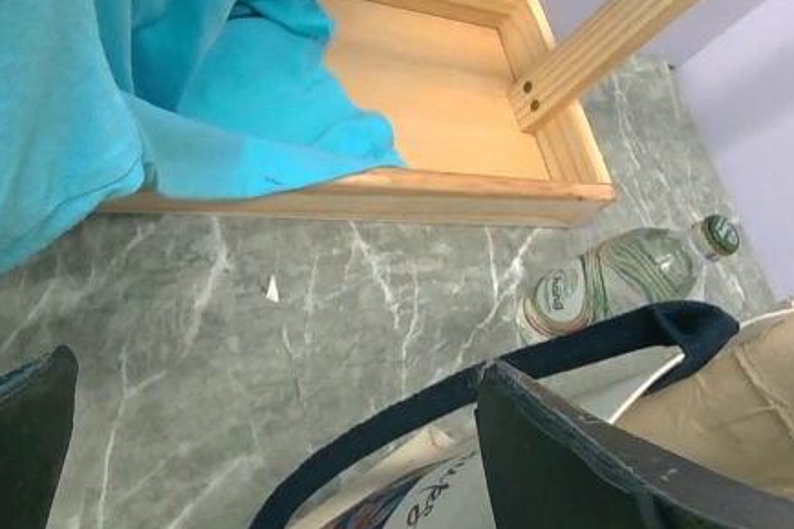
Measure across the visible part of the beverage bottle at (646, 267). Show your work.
Real size ≈ 16.3 cm
Opposite edges: (518, 306), (737, 240)
Size in the image = √((737 - 518)² + (306 - 240)²) = 229 px
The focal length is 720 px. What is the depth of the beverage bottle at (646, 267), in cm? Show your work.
Depth = focal length · real size / size in the image = 720 · 16.3 / 229 = 51.2 cm
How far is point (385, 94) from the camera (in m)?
0.603
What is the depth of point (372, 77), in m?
0.604
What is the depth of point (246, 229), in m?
0.494
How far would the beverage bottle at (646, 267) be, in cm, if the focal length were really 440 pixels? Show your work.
Depth = focal length · real size / size in the image = 440 · 16.3 / 229 = 31.3 cm
